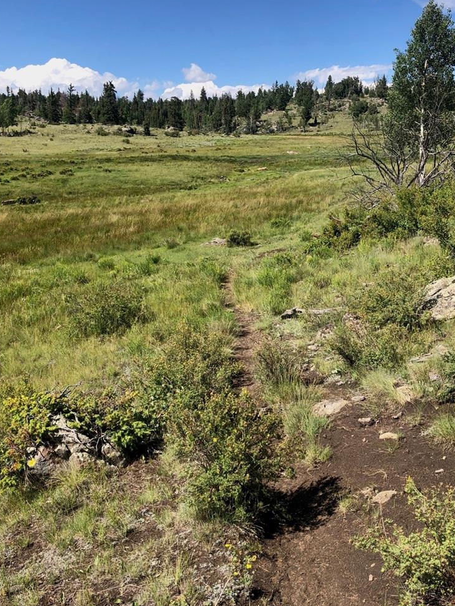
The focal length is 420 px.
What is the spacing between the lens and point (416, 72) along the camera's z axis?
24670mm

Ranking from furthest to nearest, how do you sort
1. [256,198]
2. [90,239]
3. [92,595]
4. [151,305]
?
[256,198], [90,239], [151,305], [92,595]

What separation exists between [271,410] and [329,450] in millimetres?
1083

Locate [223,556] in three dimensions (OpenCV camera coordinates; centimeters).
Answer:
(-3, 206, 346)

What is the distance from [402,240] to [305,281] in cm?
355

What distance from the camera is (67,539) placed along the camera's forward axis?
150 inches

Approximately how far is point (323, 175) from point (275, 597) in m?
34.3

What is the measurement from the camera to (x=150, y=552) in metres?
3.55

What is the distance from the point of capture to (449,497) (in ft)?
9.61

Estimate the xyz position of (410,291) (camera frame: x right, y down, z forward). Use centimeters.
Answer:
(289, -18, 661)

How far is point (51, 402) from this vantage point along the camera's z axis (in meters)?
5.11

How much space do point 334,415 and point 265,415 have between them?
1.38 meters

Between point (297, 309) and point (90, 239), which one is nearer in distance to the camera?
point (297, 309)

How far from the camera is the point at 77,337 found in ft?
29.6

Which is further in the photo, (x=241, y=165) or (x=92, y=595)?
(x=241, y=165)

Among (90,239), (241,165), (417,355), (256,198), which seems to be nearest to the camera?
(417,355)

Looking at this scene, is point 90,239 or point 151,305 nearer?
point 151,305

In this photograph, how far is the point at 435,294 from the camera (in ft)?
22.4

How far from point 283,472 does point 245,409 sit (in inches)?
36.7

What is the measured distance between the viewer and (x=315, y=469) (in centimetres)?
440

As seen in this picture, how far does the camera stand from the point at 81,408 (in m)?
5.13

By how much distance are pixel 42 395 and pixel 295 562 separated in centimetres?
348

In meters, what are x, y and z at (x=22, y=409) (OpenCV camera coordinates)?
(-2.39, 1.24, 5.04)
